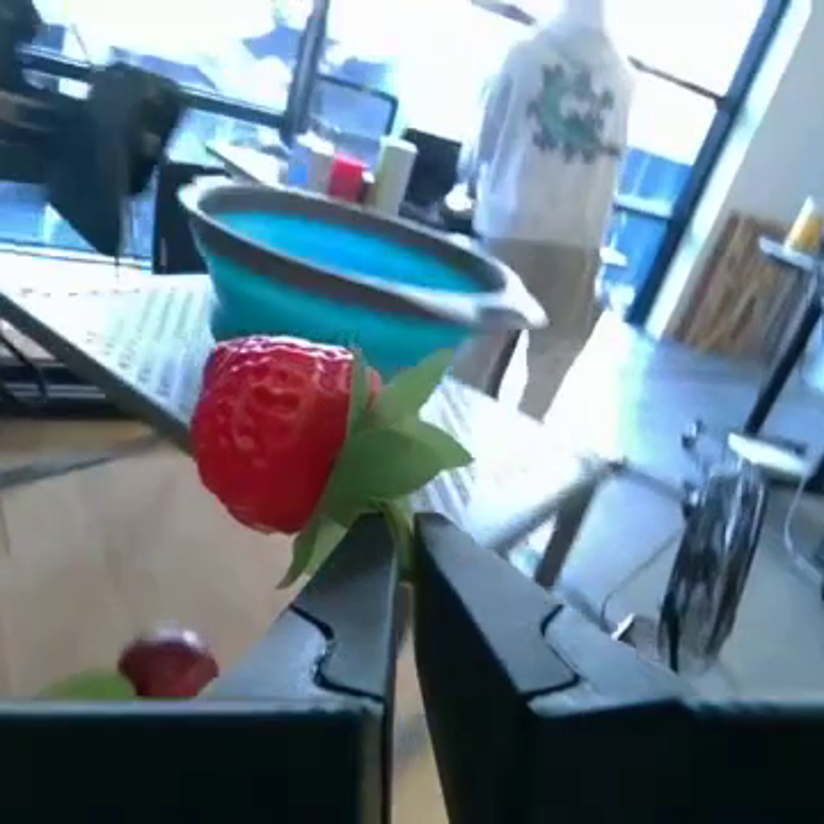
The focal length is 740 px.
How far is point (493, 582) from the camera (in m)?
0.080
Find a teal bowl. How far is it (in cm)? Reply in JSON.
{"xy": [333, 275], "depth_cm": 33.5}
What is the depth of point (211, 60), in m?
3.389
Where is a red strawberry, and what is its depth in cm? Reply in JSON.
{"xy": [271, 413], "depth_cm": 10.7}
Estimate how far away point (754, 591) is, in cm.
244.0
